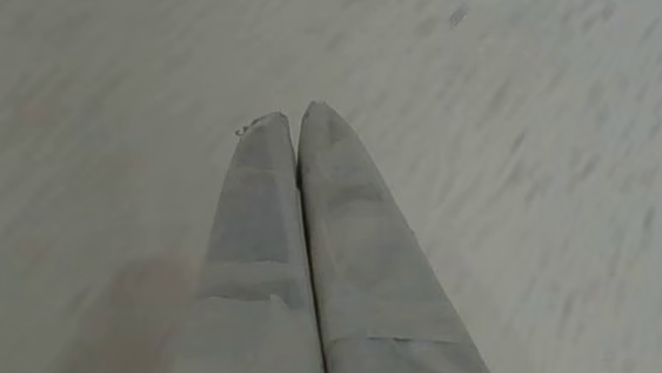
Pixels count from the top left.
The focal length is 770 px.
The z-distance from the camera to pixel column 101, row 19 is 0.182 m.
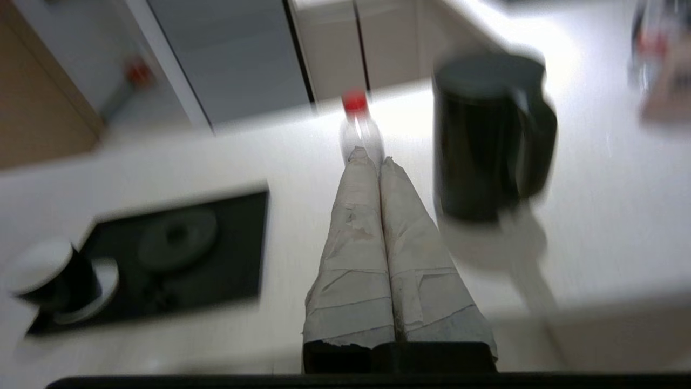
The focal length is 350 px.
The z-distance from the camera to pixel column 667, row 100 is 0.602 m.
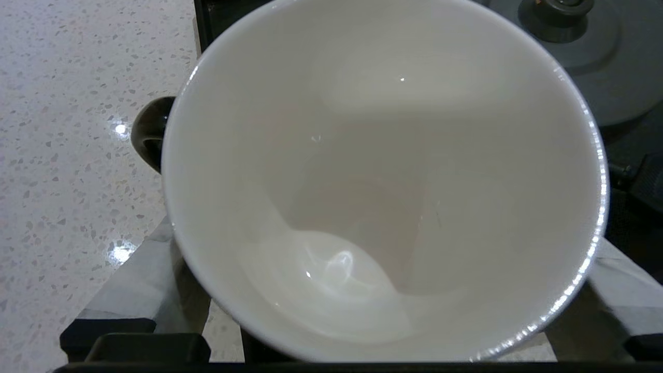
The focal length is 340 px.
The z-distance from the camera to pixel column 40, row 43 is 0.238 m.
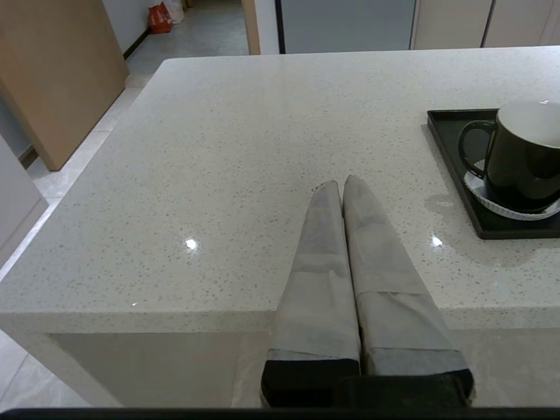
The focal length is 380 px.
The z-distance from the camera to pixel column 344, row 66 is 0.725 m.
